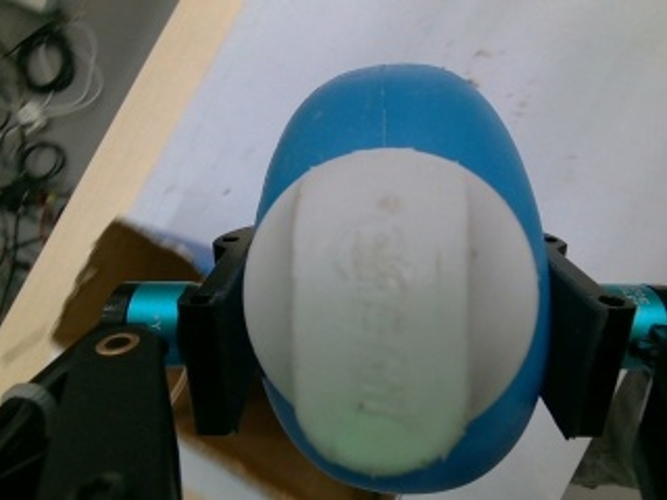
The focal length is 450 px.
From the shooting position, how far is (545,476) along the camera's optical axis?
387mm

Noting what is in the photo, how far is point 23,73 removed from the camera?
4.285ft

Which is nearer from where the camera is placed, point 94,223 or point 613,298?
point 613,298

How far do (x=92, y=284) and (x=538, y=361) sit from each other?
31.0cm

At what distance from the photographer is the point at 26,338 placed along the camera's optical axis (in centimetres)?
49.4

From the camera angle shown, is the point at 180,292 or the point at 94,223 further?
the point at 94,223

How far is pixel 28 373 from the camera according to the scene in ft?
1.60

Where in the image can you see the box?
[115, 282]

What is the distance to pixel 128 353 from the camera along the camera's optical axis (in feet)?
0.22

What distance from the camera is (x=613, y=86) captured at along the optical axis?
416 millimetres

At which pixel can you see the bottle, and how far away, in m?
[397, 115], 0.084 m

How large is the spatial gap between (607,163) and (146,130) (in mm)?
480

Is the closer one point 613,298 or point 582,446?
point 613,298

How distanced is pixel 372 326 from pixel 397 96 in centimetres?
4.8

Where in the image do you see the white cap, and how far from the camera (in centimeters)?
(392, 313), 6.2 centimeters

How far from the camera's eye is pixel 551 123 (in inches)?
16.58

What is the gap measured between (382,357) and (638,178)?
0.44 metres

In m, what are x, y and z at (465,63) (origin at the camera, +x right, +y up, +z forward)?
(0.131, 0.185, 0.443)

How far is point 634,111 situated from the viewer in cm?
41.0

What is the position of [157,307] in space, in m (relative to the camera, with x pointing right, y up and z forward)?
(-0.032, -0.010, 0.082)
